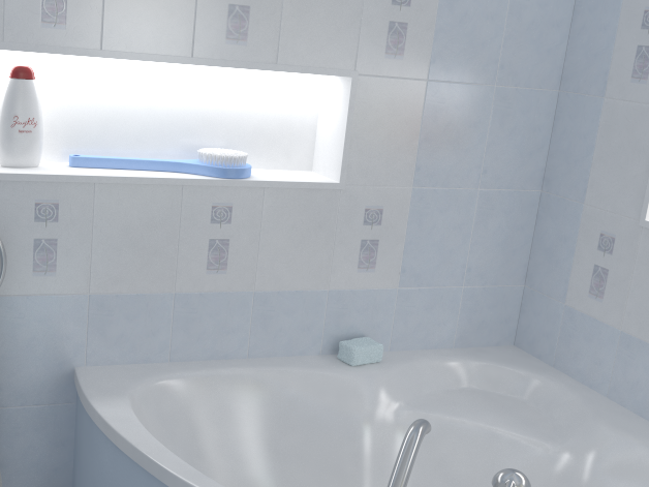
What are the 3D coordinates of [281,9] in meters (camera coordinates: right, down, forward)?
(-0.12, -0.66, 2.60)

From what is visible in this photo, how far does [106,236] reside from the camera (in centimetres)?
253

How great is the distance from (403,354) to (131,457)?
114 cm

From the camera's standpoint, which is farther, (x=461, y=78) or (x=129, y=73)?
(x=461, y=78)

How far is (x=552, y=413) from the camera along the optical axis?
9.50 ft

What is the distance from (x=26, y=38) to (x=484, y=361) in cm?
176

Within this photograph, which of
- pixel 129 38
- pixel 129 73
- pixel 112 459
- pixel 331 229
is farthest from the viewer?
pixel 331 229

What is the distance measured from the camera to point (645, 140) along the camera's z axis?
2752 millimetres

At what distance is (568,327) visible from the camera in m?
3.03

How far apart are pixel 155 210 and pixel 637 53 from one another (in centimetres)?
148

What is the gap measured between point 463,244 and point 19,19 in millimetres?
1567

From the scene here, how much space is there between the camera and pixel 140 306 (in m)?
2.63

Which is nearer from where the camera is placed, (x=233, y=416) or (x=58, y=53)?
(x=58, y=53)

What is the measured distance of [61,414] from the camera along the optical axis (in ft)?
8.55

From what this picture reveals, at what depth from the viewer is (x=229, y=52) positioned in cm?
256

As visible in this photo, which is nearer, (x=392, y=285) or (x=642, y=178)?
(x=642, y=178)

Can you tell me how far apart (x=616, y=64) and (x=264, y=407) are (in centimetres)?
148

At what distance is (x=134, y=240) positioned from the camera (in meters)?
2.57

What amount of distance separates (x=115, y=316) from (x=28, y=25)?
84 centimetres

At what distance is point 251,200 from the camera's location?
8.86ft

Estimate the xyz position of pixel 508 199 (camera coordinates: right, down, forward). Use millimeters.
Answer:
(610, -146, 3107)

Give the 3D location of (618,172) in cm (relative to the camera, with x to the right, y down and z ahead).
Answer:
(88, -21, 284)

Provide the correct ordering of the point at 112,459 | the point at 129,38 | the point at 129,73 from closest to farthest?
the point at 112,459
the point at 129,38
the point at 129,73
